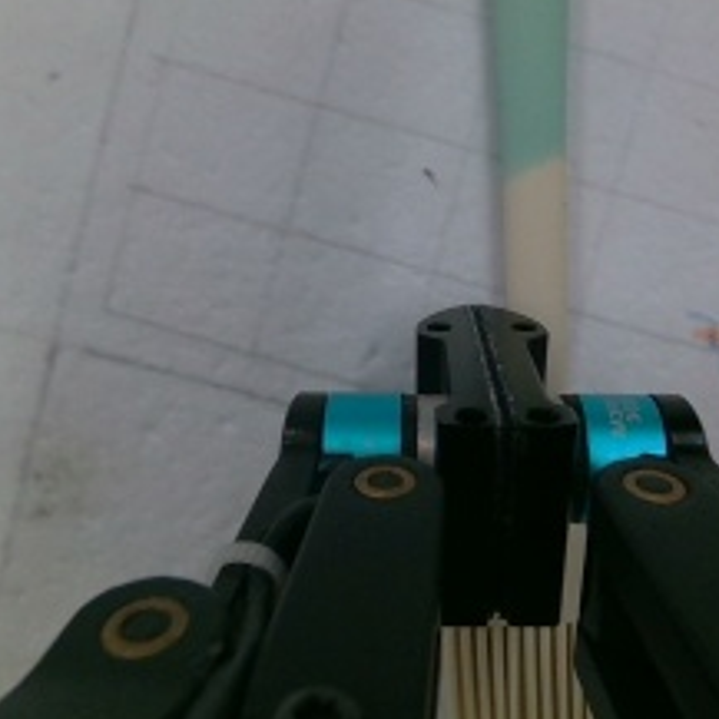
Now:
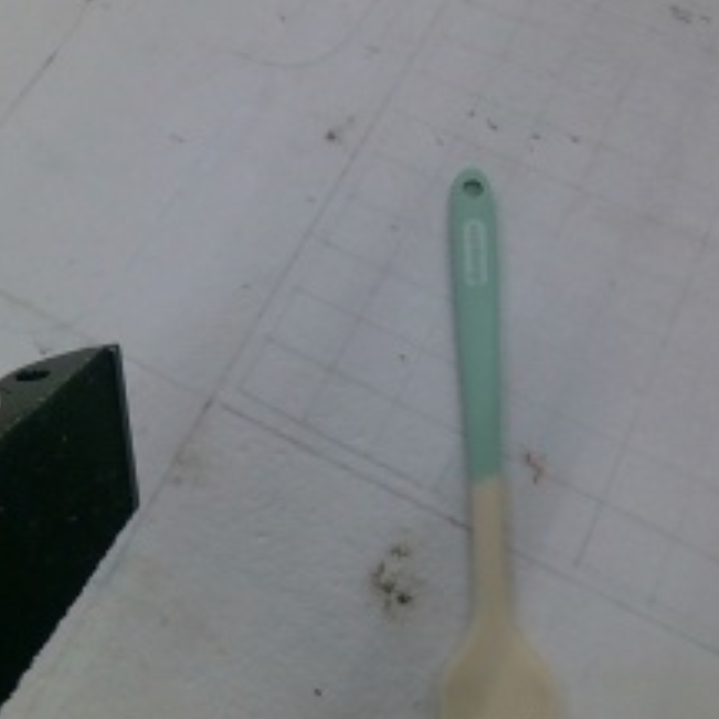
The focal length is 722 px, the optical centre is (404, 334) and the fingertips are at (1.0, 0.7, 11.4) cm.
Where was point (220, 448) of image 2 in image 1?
[104, 434]
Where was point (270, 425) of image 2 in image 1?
[189, 370]
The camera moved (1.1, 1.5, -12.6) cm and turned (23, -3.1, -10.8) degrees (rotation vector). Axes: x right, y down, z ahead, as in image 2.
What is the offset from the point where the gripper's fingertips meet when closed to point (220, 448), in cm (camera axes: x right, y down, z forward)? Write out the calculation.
Same point in image 1: (104, 434)
Lens distortion: small
Corrected for the turn = (104, 434) rotated by (-23, 3.1, 10.8) degrees = (69, 691)
Disparity in y = 691 − 448 = 243 px
Pixels from centre = 691 − 334 = 357 px
Depth = (focal length × move down − pixels from centre × move ahead) / disparity = (722 × 1.5 − 357 × (-12.6)) / 243 = (1083 − (-4498.2)) / 243 = 5581.2 / 243 = 23.0 cm
Right of the camera = (x − centre x) × depth / focal length = (220 − 404) × 23.0 / 722 = -5.9 cm
Down from the camera = (y − centre y) × depth / focal length = (448 − 334) × 23.0 / 722 = 3.6 cm
From the fingertips = (right, down, depth) − fingertips = (-5.9, 3.6, 23.0) − (1.0, 0.7, 11.4) = (-6.9, 2.9, 11.6) cm
Would closing now pinch that exact spot? no
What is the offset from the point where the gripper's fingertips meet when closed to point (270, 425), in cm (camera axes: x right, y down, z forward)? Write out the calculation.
Same point in image 1: (189, 370)
Lens distortion: small
Corrected for the turn = (189, 370) rotated by (-23, 3.1, 10.8) degrees = (181, 636)
Disparity in y = 636 − 425 = 211 px
Pixels from centre = 636 − 334 = 302 px
Depth = (focal length × move down − pixels from centre × move ahead) / disparity = (722 × 1.5 − 302 × (-12.6)) / 211 = (1083 − (-3805.2)) / 211 = 4888.2 / 211 = 23.2 cm
Right of the camera = (x − centre x) × depth / focal length = (270 − 404) × 23.2 / 722 = -4.3 cm
Down from the camera = (y − centre y) × depth / focal length = (425 − 334) × 23.2 / 722 = 2.9 cm
From the fingertips = (right, down, depth) − fingertips = (-4.3, 2.9, 23.2) − (1.0, 0.7, 11.4) = (-5.3, 2.2, 11.8) cm
Would closing now pinch that exact spot? no
